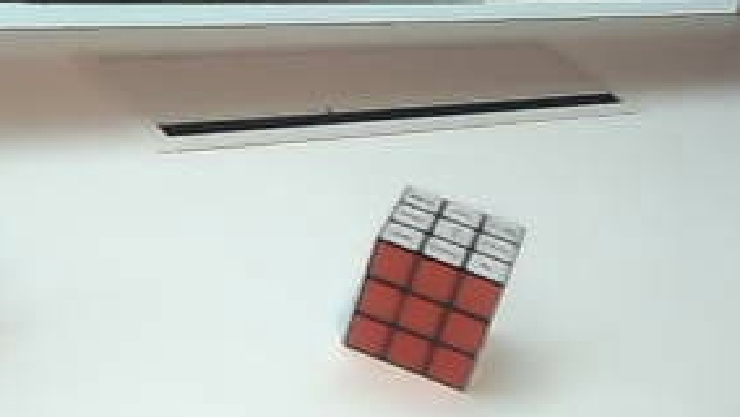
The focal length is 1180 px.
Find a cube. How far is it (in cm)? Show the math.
Pixel: (441, 259)
Endpoints: (402, 365), (463, 204)
Size in pixels = sqrt((463 - 402)**2 + (365 - 204)**2) = 172 px
Actual size ~ 7.7 cm
Depth = focal length * actual size / size in pixels = 1180 * 7.7 / 172 = 52.8 cm
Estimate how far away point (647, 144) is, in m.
0.790
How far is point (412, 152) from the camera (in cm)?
69.7
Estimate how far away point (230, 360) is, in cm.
49.2
